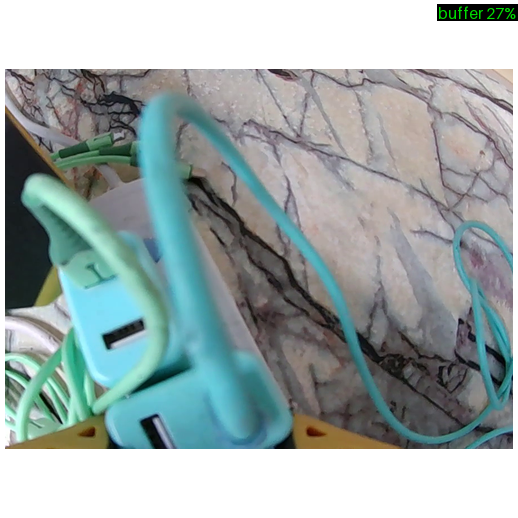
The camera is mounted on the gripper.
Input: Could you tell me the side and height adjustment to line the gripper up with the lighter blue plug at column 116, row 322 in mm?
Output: Move 25mm to the left and 18mm up.
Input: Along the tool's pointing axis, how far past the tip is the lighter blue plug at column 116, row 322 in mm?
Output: 13mm more.
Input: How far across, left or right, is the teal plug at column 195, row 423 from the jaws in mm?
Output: Maybe 4mm to the left.
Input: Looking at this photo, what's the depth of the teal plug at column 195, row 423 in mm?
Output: Around 73mm.
